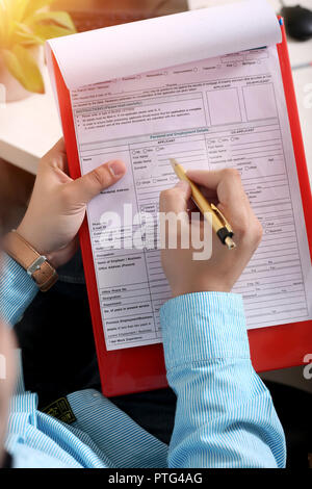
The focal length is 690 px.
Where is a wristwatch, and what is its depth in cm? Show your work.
Pixel: (30, 260)
Endpoints: (6, 234), (52, 284)
Span in pixels = √((52 − 6)² + (284 − 234)²) = 68 px
Real span ≈ 7.0 cm
Depth = focal length × real span ÷ span in pixels = 690 × 7.0 ÷ 68 = 71.0 cm
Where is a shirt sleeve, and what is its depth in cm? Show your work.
Pixel: (216, 386)
Endpoints: (191, 294), (237, 465)
Span in pixels = √((237 − 191)² + (465 − 294)²) = 177 px
Real span ≈ 16.0 cm
Depth = focal length × real span ÷ span in pixels = 690 × 16.0 ÷ 177 = 62.4 cm
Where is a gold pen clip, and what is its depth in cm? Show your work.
Pixel: (222, 217)
Endpoints: (211, 204), (232, 232)
Span in pixels = √((232 − 211)² + (232 − 204)²) = 35 px
Real span ≈ 3.2 cm
Depth = focal length × real span ÷ span in pixels = 690 × 3.2 ÷ 35 = 63.1 cm
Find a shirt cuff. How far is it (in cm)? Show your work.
Pixel: (204, 328)
Endpoints: (162, 333), (244, 323)
Span in pixels = √((244 − 162)² + (333 − 323)²) = 83 px
Real span ≈ 7.6 cm
Depth = focal length × real span ÷ span in pixels = 690 × 7.6 ÷ 83 = 63.2 cm
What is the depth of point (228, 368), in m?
0.63
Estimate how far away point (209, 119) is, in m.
0.69
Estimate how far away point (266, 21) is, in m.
0.67
